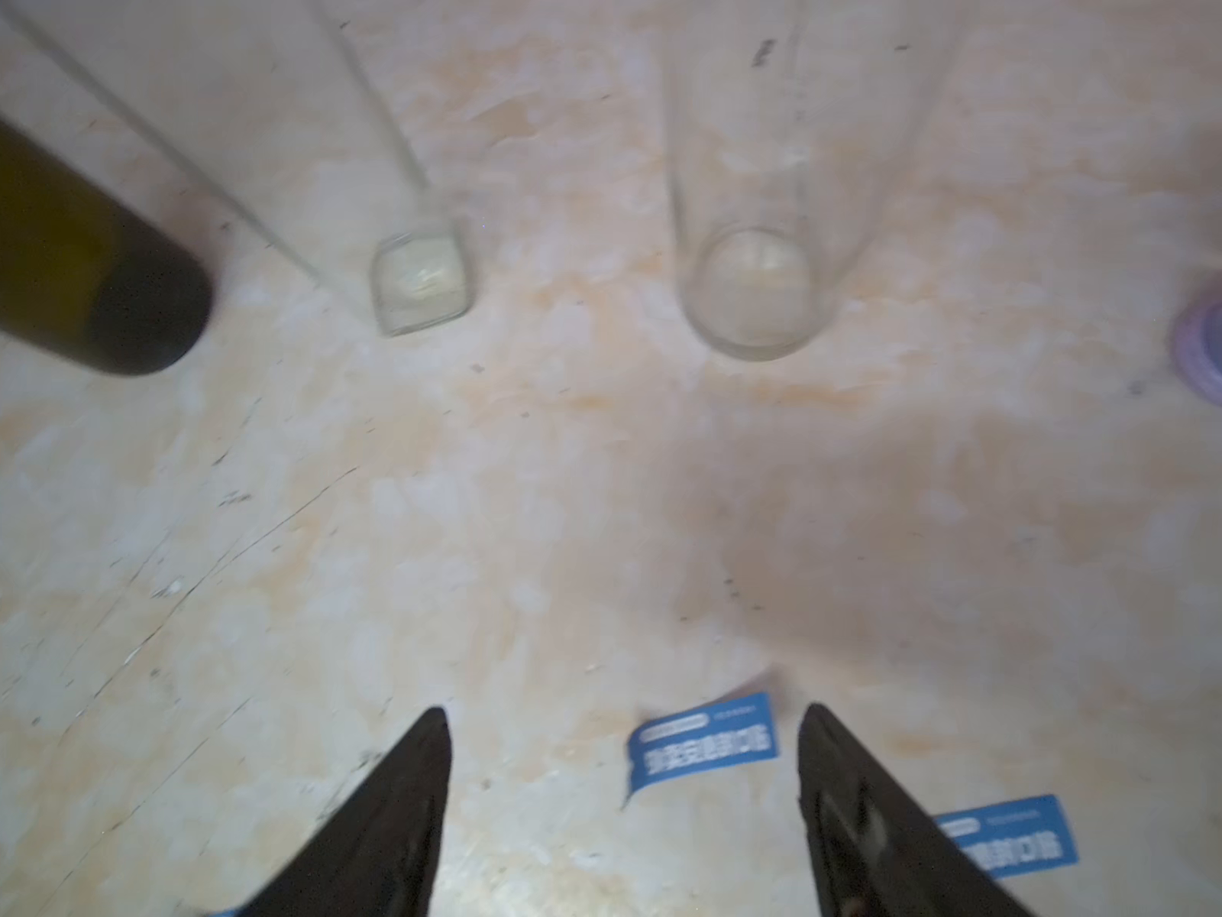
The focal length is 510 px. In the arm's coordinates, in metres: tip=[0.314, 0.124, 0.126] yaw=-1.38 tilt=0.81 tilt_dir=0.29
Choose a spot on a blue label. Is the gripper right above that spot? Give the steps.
Blue label: pixel (703, 743)
Where the gripper would land: (650, 691)
Gap right in the picture ≈ 0.020 m
Gap up in the picture ≈ -0.017 m
Picture right, in the arm's axes = (cos(yaw), sin(yaw)) = (cos(-1.38), sin(-1.38)) = (0.190, -0.982)
Picture up, in the arm's axes = (-sin(yaw), cos(yaw)) = (0.982, 0.190)
Move = gap right × picture right + gap up × picture up = 0.020 × (0.190, -0.982) + (-0.017) × (0.982, 0.190) = (-0.013, -0.023) m
Goal = tip + move = (0.314, 0.124) + (-0.013, -0.023) = (0.301, 0.101) m
Length of the move = √((-0.013)² + (-0.023)²) = 0.026 m
Lined up (within 0.02 m)? 0.026 ≥ 0.02, so no
